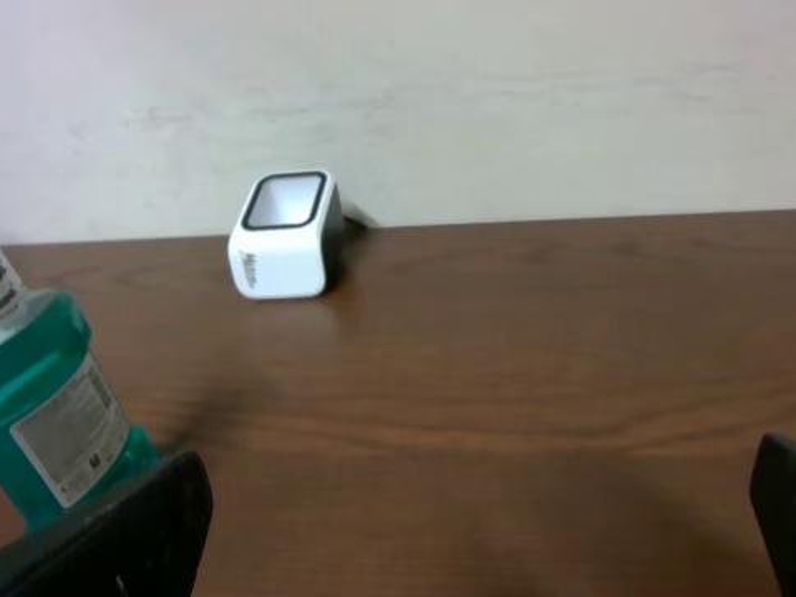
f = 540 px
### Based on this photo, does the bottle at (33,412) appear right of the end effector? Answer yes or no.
No.

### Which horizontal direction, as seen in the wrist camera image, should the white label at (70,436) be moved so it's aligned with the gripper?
Right.

